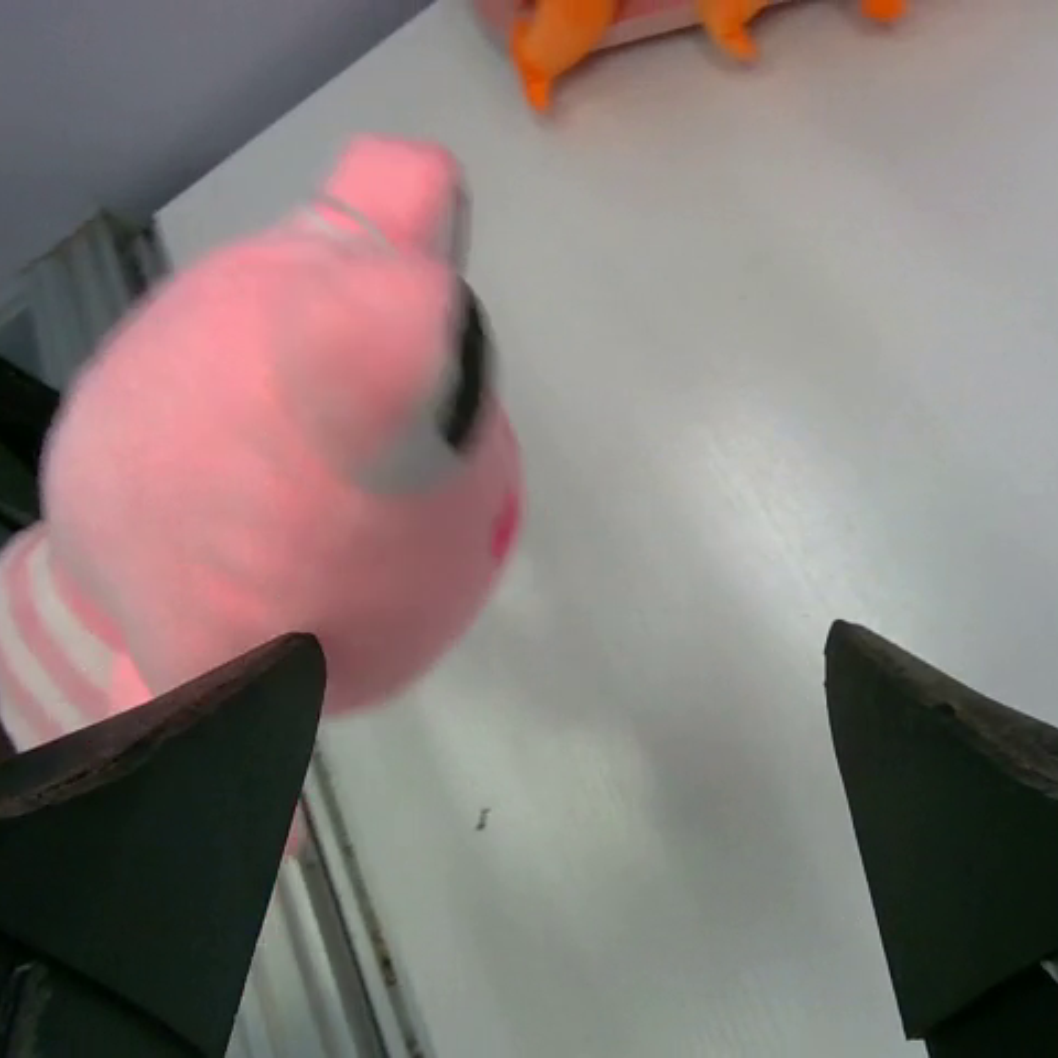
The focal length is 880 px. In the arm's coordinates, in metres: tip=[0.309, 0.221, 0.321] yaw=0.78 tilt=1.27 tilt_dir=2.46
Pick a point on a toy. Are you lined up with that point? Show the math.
Toy: at (281, 452)
Going straight down, the gripper lands at: (794, 796)
Gap right in the image ≈ -0.048 m
Gap up in the image ≈ 0.034 m
Image right, in the arm's axes = (cos(yaw), sin(yaw)) = (cos(0.78), sin(0.78)) = (0.711, 0.703)
Image up, in the arm's axes = (-sin(yaw), cos(yaw)) = (-0.703, 0.711)
Move = gap right · image right + gap up · image up = -0.048 · (0.711, 0.703) + 0.034 · (-0.703, 0.711) = (-0.058, -0.010) m
New position = tip + move = (0.309, 0.221) + (-0.058, -0.010) = (0.251, 0.211) m
Distance to move = √((-0.058)² + (-0.010)²) = 0.059 m
Lined up (within 0.02 m)? 0.059 ≥ 0.02, so no
